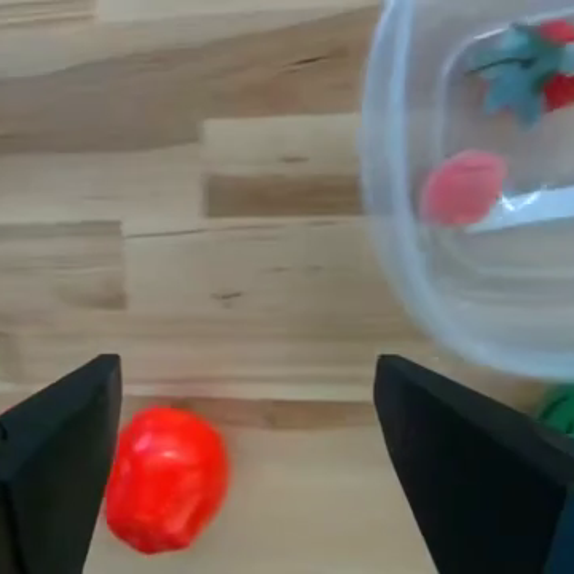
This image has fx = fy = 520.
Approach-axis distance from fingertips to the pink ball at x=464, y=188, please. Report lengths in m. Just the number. 0.125
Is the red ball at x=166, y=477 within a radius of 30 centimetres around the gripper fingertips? Yes
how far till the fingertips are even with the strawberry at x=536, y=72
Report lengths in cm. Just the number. 12.4
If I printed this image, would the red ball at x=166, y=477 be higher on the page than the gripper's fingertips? No
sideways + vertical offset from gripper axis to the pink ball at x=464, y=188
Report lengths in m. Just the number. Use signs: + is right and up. (+0.097, +0.022)
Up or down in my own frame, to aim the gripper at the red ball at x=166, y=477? down
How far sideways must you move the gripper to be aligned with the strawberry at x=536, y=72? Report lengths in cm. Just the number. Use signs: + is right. +11.8
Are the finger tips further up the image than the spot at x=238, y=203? No
